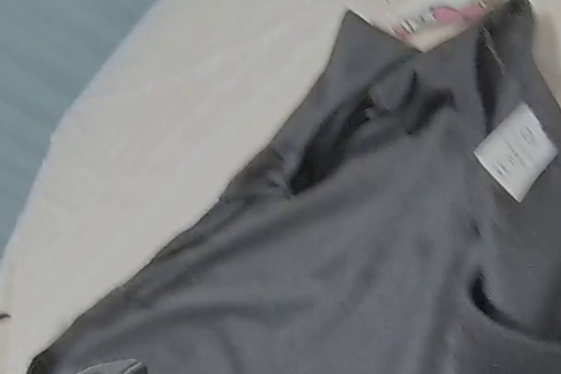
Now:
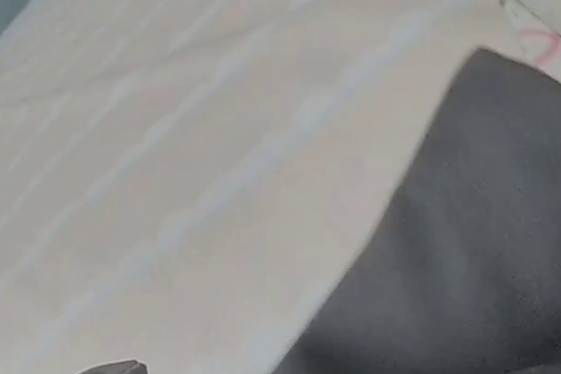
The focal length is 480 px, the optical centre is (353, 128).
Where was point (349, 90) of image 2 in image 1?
[318, 40]
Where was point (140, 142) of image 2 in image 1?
[224, 83]
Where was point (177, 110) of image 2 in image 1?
[244, 64]
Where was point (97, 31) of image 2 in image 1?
[199, 30]
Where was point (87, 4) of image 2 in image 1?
[191, 13]
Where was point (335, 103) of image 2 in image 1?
[312, 47]
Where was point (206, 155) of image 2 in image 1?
[256, 81]
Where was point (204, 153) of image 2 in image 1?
[255, 80]
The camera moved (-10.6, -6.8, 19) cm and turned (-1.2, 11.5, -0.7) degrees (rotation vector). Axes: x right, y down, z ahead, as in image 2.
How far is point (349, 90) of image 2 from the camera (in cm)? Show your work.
Match in image 1: (318, 40)
Lens distortion: small
With the camera's turn undone = (318, 40) rotated by (1.2, -11.5, 0.7) degrees = (219, 25)
Shift in x = 219 - 349 = -130 px
Pixels from centre = 219 - 353 = -134 px
Depth = (focal length * move right - pixels from centre * move ahead) / shift = (480 * (-10.6) - (-134) * 19) / (-130) = (-5088 - (-2546)) / (-130) = -2542 / (-130) = 19.6 cm
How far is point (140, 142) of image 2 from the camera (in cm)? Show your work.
Match in image 1: (224, 83)
Lens distortion: too large to triangulate
Depth: about 27.3 cm
